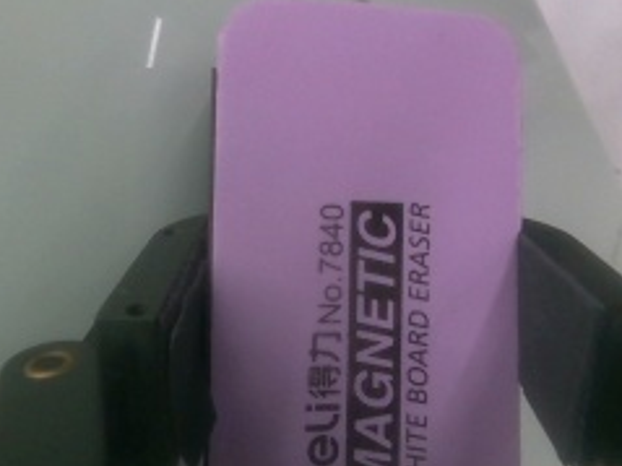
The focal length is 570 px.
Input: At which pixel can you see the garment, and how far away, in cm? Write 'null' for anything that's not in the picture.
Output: null
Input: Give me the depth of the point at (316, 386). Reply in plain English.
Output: The depth at the point at (316, 386) is 7.6cm.
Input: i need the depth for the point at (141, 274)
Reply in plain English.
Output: From the look of it, the point at (141, 274) is 7.6cm from the camera.
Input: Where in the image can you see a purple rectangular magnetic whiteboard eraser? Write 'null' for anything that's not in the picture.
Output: (363, 290)
